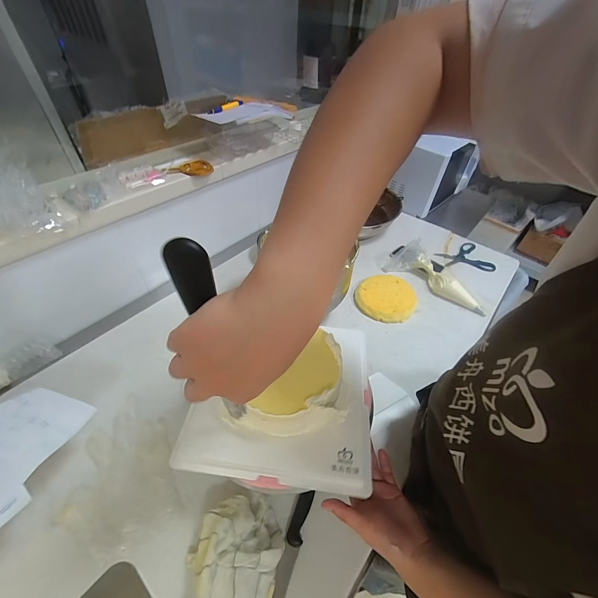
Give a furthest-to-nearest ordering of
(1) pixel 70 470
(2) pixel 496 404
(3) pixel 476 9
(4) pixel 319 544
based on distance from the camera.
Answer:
(1) pixel 70 470 > (4) pixel 319 544 > (2) pixel 496 404 > (3) pixel 476 9

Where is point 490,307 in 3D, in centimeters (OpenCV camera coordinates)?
(58.8, 2.5, 88.8)

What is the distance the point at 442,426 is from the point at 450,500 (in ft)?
0.394

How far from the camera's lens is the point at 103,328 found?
778mm

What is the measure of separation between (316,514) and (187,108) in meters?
0.989

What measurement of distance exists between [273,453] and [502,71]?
45.9cm

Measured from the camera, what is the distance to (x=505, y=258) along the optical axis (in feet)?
3.256

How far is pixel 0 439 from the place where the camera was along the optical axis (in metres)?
0.405

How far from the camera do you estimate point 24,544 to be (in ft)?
1.426

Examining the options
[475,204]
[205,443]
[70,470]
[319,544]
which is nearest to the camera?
[205,443]

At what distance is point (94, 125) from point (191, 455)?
748 millimetres

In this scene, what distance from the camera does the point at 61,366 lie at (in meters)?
0.646

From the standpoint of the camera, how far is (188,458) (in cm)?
40.4

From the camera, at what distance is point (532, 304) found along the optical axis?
0.999ft

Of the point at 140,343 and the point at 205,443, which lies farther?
the point at 140,343

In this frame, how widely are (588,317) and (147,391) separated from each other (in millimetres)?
702

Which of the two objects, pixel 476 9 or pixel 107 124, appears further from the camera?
pixel 107 124

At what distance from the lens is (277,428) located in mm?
423

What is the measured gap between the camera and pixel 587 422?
20.5 centimetres

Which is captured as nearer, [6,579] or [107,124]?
[6,579]

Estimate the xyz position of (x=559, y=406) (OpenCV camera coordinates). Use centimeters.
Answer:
(20.1, 8.3, 22.4)

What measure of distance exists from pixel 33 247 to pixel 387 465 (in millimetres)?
761

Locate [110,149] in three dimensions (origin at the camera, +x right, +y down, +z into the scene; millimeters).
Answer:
(-475, -378, 731)
